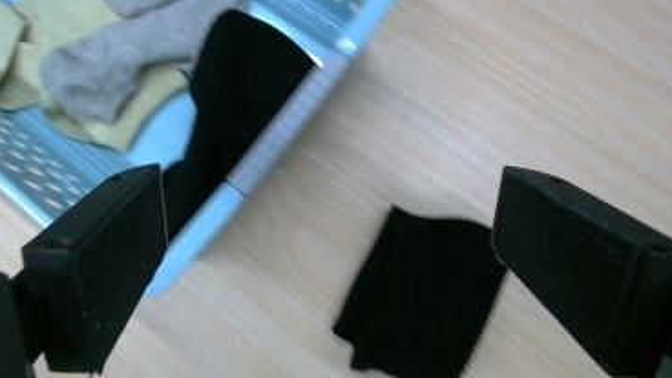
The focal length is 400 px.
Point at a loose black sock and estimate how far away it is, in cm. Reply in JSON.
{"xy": [422, 296], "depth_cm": 23.8}
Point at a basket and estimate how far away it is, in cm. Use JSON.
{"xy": [291, 123], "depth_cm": 17.8}
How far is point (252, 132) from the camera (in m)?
0.227
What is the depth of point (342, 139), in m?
0.259
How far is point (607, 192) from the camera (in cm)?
24.6
